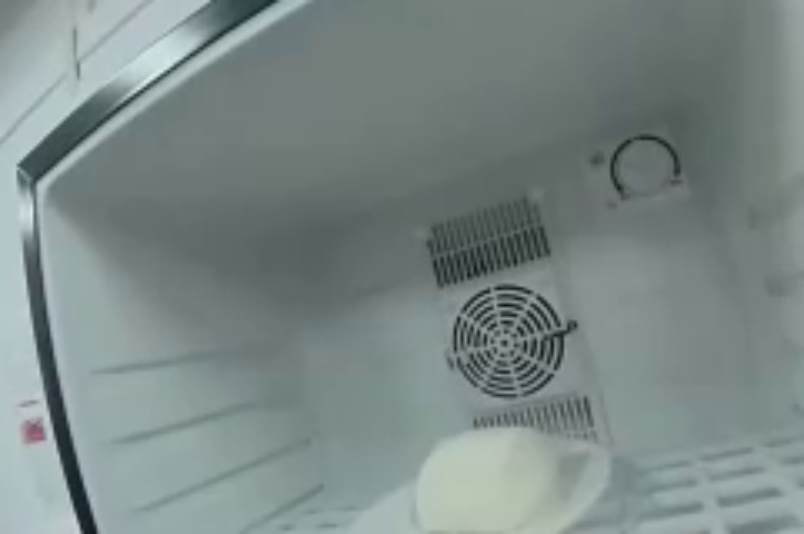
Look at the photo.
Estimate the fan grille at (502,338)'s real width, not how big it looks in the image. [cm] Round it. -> Around 8 centimeters, I'd say.
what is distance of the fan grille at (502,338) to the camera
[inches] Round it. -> The camera is 14 inches from the fan grille at (502,338).
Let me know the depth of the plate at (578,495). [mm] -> I'd estimate 218 millimeters.
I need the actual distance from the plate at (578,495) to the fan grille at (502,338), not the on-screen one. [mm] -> Estimated: 144 millimeters.
